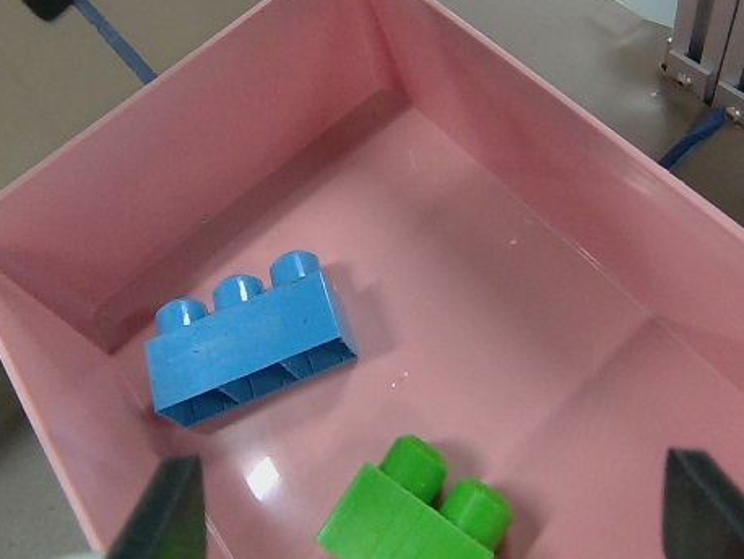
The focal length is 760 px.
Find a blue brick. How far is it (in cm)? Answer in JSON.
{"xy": [263, 340], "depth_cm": 35.8}
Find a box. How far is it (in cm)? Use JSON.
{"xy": [562, 319], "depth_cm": 36.3}
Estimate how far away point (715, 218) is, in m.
0.265
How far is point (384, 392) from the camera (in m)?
0.365
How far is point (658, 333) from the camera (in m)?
0.349
